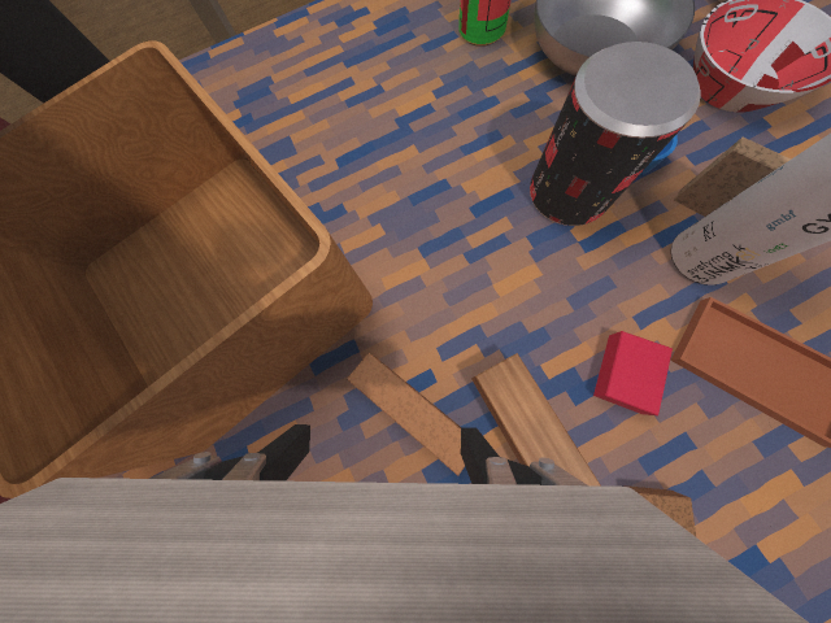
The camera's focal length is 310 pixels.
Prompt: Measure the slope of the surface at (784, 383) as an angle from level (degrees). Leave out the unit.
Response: 0

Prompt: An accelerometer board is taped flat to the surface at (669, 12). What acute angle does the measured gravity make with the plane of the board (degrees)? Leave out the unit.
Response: 30

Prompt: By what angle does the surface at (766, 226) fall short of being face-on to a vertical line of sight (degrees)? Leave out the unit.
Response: 90

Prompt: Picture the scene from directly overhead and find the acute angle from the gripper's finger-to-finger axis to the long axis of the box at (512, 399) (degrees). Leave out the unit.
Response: 61

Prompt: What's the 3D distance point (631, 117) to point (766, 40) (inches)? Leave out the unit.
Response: 11.7

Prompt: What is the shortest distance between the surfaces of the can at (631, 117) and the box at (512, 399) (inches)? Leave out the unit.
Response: 5.2

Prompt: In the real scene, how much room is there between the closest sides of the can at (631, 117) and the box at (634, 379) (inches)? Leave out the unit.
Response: 4.0

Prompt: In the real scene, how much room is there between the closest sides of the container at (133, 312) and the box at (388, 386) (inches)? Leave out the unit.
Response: 1.3

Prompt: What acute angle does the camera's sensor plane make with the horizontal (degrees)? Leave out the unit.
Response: 15

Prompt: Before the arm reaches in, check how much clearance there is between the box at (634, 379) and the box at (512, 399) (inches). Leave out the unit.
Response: 1.7

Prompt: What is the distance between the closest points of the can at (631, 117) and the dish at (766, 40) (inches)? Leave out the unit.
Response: 4.6

